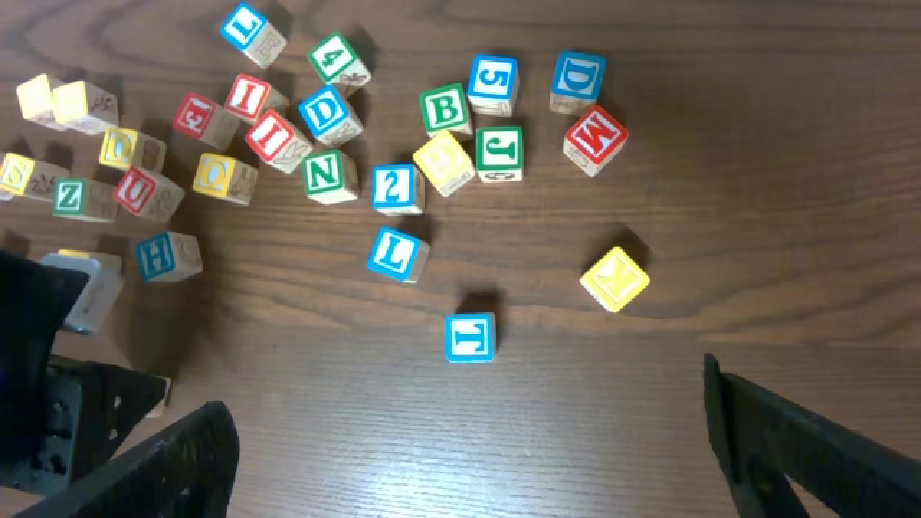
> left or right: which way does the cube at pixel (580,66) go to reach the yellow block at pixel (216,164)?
left
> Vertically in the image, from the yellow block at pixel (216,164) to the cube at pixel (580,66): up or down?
up
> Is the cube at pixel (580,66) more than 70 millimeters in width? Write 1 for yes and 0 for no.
0
